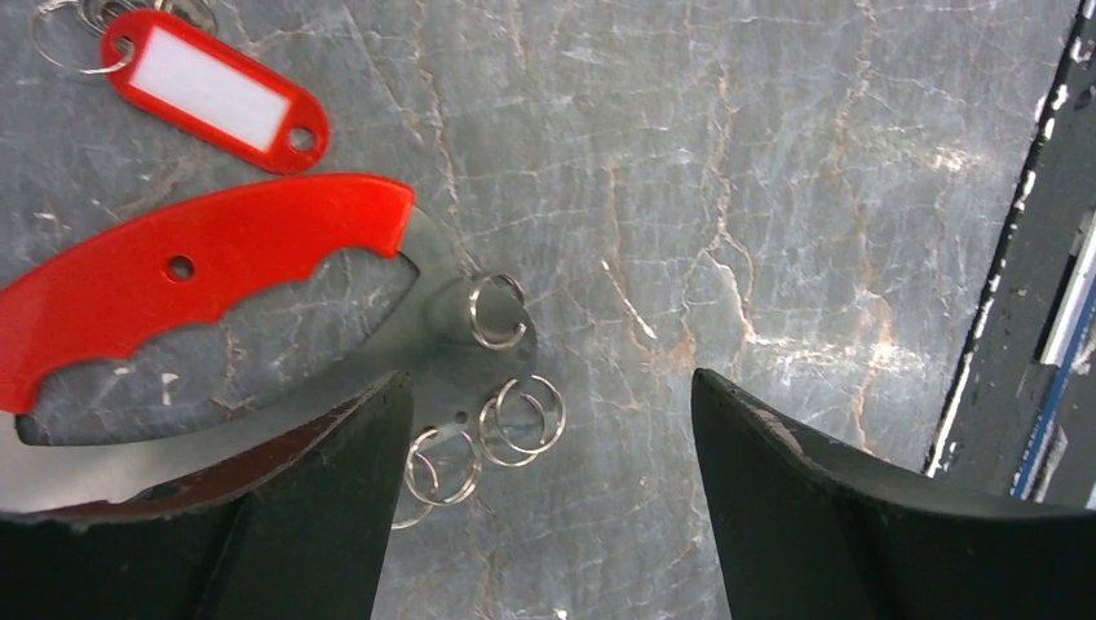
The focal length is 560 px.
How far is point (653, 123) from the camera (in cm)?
16.7
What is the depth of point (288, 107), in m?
0.14
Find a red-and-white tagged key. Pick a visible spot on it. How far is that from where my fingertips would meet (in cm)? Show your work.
Where the fingertips would meet: at (549, 381), depth ≈ 14.9 cm
Red-and-white tagged key: at (188, 78), depth ≈ 12.7 cm
Ahead = object depth - fingertip depth = 12.7 - 14.9 = -2.2 cm
Right of the fingertips ≈ -8.3 cm
Down from the fingertips ≈ -7.2 cm
Distance = √(ahead² + right² + down²) = √((-2.2)² + (-8.3)² + (-7.2)²) = 11.2 cm
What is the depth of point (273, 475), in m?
0.08
